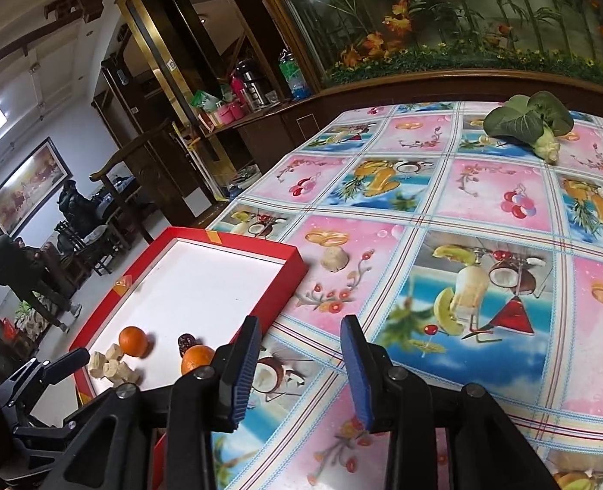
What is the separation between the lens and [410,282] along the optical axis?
193mm

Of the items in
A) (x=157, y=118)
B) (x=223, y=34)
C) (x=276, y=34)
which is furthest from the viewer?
(x=157, y=118)

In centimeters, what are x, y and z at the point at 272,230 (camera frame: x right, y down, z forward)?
(-3.6, -1.9, 33.0)

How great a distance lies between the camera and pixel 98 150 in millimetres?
3501

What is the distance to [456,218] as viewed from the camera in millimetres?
220

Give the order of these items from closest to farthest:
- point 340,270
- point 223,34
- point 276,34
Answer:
point 340,270 → point 276,34 → point 223,34

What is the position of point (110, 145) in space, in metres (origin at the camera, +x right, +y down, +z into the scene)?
(-3.426, -1.853, 3.639)

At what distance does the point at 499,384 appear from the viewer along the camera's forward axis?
10.7 cm

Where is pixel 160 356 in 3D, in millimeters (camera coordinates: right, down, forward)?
(-142, 110, 223)

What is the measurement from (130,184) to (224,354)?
3.906 metres

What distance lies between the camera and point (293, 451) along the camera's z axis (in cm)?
12.8

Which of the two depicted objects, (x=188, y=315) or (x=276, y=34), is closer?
(x=188, y=315)

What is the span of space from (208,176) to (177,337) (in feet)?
6.465

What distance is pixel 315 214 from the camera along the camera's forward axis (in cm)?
31.9

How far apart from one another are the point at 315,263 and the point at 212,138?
2.025m

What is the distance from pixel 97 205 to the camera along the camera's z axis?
2.751m

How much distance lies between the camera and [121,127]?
350.3cm

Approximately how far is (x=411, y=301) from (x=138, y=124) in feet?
12.624

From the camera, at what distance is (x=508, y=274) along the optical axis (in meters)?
0.155

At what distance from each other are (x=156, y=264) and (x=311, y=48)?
1.376 metres

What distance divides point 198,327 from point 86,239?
11.235 ft

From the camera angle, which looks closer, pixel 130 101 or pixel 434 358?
pixel 434 358

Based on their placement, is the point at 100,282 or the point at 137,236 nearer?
the point at 100,282
